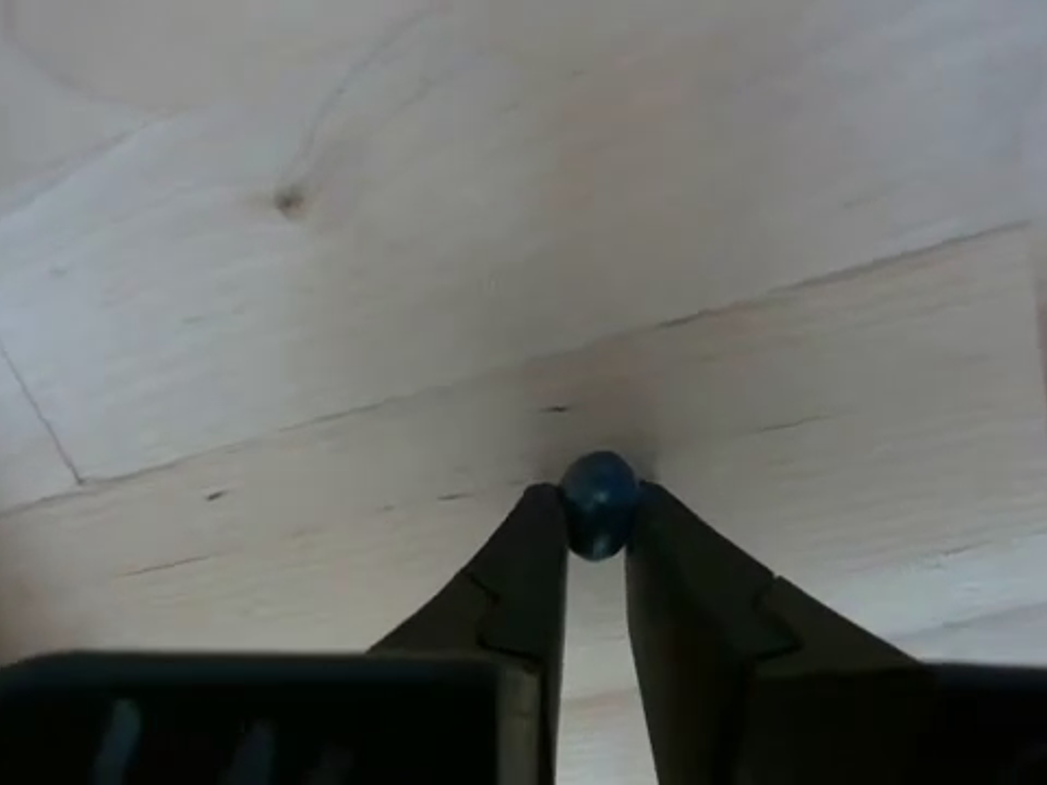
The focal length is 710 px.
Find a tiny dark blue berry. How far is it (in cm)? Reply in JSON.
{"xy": [598, 489], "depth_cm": 10.1}
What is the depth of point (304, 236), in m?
0.097
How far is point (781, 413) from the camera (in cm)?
9.9
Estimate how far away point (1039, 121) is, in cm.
8.3
